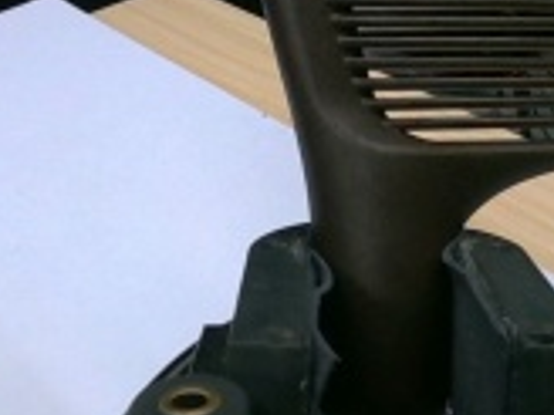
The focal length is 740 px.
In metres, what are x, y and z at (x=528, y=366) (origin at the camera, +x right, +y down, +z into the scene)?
(0.023, 0.015, 0.066)

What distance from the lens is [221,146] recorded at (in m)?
0.346

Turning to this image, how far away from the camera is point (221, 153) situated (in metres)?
0.341

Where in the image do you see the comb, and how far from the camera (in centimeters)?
[450,8], 8.2 centimeters

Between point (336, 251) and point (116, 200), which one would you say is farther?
point (116, 200)

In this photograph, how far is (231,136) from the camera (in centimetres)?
35.3

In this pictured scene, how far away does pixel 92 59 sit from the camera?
416mm

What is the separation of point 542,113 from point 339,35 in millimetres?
25

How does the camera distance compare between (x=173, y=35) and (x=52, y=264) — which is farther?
(x=173, y=35)

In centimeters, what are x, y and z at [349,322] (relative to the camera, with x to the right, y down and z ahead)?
(0.9, 1.4, 8.6)

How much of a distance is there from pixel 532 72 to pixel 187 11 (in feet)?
1.453

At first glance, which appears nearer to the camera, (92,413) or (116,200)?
(92,413)

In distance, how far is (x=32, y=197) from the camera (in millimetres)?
322

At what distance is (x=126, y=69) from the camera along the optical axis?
0.406 m

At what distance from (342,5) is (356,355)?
40 mm

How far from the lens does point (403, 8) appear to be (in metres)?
0.082

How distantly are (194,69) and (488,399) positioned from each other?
1.272ft

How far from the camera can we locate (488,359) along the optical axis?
0.072m
